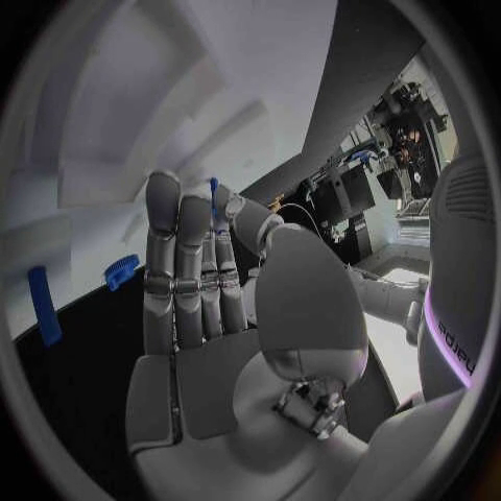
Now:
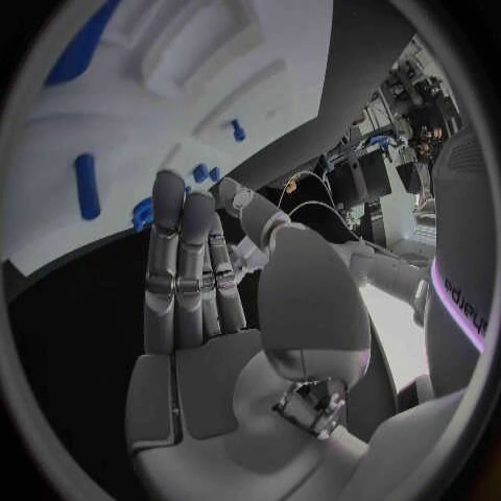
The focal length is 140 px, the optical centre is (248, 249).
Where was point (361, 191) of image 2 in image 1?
[345, 207]
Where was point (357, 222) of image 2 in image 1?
[342, 235]
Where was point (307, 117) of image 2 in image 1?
[289, 155]
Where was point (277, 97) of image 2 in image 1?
[254, 146]
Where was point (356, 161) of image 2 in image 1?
[338, 178]
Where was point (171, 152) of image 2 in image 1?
[134, 224]
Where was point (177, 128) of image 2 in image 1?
[134, 205]
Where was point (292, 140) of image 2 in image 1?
[274, 176]
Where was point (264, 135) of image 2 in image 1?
[242, 181]
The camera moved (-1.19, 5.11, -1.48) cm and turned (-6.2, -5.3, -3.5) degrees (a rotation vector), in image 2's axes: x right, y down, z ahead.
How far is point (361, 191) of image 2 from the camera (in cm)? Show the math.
Match in image 1: (345, 207)
Lens distortion: too large to triangulate
Depth by eye ≈ 80.6 cm
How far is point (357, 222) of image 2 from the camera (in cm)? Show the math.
Match in image 1: (342, 235)
Lens distortion: too large to triangulate
Depth by eye ≈ 168.4 cm
